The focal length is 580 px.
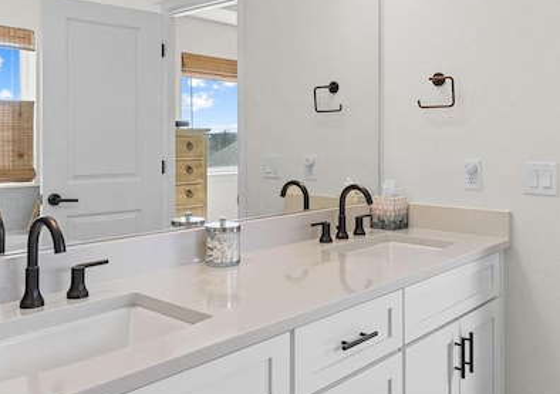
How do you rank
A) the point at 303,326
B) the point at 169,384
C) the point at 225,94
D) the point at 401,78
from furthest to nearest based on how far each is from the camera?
the point at 401,78, the point at 225,94, the point at 303,326, the point at 169,384

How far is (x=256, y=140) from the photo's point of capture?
6.98 ft

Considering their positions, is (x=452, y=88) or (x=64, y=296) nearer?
(x=64, y=296)

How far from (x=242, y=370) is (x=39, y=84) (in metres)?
0.89

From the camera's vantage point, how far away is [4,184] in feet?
4.79

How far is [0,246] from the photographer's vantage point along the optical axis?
55.3 inches

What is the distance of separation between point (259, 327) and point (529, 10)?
1.56 m

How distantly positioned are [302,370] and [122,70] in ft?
3.22

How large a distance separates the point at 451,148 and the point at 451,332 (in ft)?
2.51

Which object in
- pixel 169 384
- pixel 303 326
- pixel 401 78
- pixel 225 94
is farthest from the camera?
pixel 401 78

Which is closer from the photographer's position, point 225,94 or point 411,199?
point 225,94

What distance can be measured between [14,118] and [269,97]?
0.96 m

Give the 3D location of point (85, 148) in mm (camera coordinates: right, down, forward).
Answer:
(-535, -135, 1623)

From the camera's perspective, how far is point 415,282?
1.65 meters

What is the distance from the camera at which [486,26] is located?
2124 millimetres

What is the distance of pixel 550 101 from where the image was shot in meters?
1.99

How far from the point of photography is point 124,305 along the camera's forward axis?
1449mm

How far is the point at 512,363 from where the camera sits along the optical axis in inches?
85.1

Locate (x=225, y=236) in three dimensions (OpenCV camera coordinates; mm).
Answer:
(-164, 119, 1772)

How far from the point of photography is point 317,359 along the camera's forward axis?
52.4 inches

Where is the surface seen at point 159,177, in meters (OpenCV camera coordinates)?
(-0.37, -0.06, 1.80)

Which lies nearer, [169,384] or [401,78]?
[169,384]

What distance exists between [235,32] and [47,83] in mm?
733
